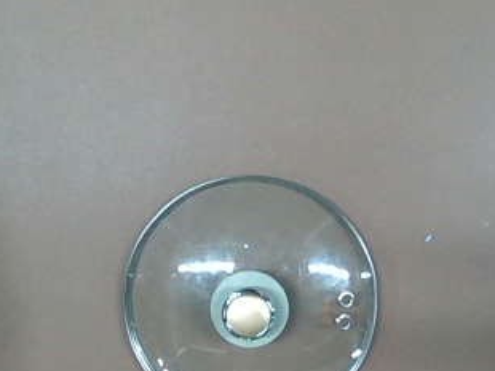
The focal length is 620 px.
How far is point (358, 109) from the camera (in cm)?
56.9
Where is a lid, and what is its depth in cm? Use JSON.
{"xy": [251, 282], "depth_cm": 54.6}
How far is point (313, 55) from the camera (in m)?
0.56
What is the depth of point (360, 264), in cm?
58.4
